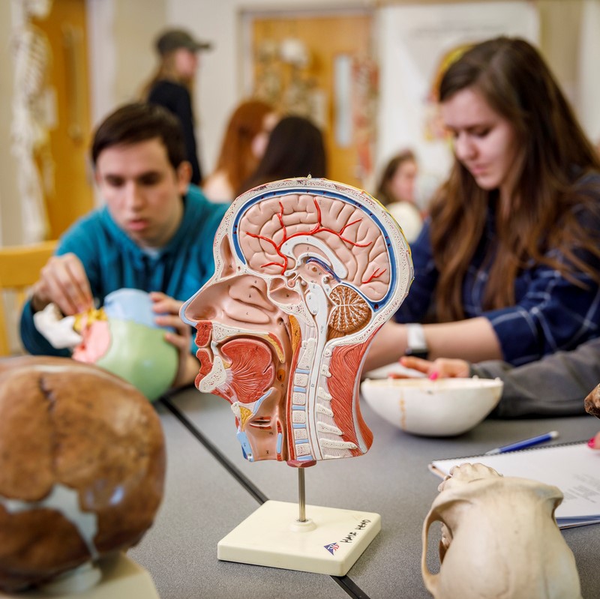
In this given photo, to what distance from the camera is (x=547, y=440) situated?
43.8 inches

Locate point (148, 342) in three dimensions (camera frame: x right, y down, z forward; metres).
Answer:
(-0.26, 0.07, 1.26)

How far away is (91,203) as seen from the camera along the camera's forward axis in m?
4.90

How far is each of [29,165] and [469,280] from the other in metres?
2.43

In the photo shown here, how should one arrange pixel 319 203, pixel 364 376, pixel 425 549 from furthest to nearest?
pixel 364 376
pixel 319 203
pixel 425 549

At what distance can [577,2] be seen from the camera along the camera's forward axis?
15.6 feet

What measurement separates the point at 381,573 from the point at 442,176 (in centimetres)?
402

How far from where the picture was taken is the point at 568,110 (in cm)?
167

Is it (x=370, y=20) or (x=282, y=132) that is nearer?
(x=282, y=132)

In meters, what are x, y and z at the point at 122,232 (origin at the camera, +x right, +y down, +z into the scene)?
(-0.43, -0.16, 1.79)

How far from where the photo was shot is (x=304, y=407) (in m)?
0.78

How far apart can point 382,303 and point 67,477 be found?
38cm

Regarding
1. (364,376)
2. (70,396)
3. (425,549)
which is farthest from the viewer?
(364,376)

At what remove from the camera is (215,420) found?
127 centimetres

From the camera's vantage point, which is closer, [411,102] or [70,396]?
[70,396]

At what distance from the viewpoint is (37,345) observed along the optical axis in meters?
1.69

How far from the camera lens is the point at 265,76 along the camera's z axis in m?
5.62

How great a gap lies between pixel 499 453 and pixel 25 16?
3.38 metres

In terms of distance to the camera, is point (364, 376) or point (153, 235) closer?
point (364, 376)

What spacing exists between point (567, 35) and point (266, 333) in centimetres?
472

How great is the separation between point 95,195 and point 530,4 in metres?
3.02

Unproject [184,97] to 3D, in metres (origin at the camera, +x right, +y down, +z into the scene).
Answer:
(-0.62, -1.08, 3.90)

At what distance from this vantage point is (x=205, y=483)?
0.98 meters
